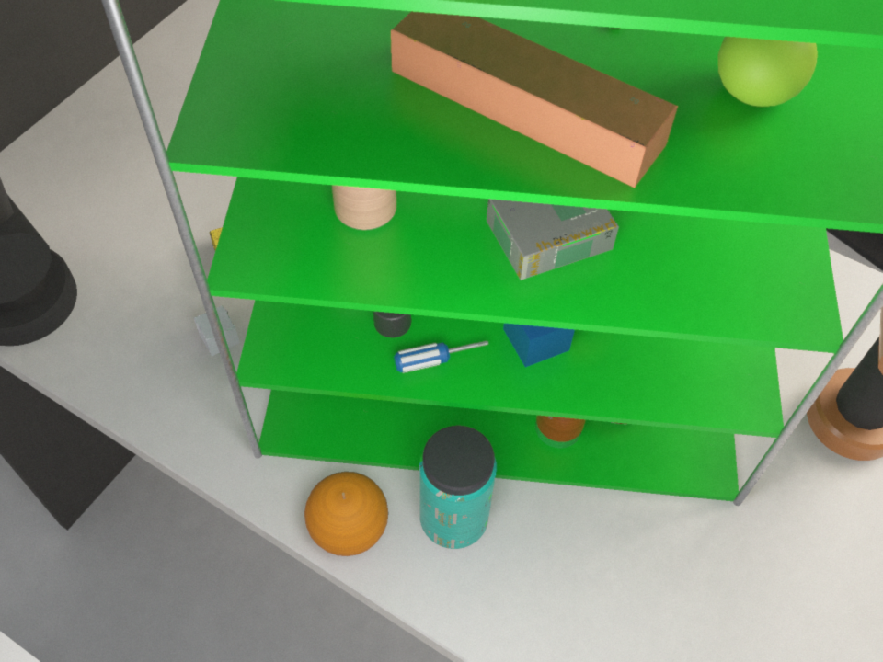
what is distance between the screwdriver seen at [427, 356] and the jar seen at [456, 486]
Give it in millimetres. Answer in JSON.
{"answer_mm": 125}
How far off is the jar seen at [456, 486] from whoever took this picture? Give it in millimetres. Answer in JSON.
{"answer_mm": 849}
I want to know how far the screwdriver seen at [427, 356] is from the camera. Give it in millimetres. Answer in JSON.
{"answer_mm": 889}
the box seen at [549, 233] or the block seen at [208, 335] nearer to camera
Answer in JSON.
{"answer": "box"}
